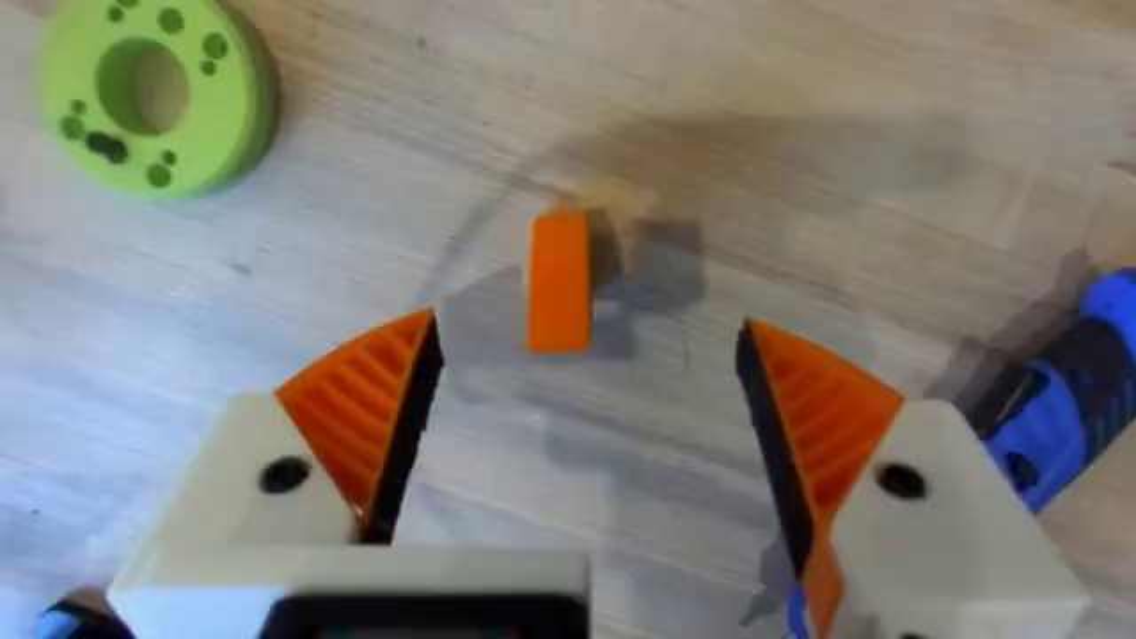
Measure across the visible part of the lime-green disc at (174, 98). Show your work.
Actual size: about 9.0 cm
Edges: (43, 98), (277, 98)
Apparent size = 277 - 43 = 234 px
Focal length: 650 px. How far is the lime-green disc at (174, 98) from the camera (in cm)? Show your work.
Depth = focal length * actual size / apparent size = 650 * 9.0 / 234 = 25.0 cm
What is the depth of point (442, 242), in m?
0.28
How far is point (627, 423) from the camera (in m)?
0.30
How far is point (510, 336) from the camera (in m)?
0.29
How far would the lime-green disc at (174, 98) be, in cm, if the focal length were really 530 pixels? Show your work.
Depth = focal length * actual size / apparent size = 530 * 9.0 / 234 = 20.4 cm
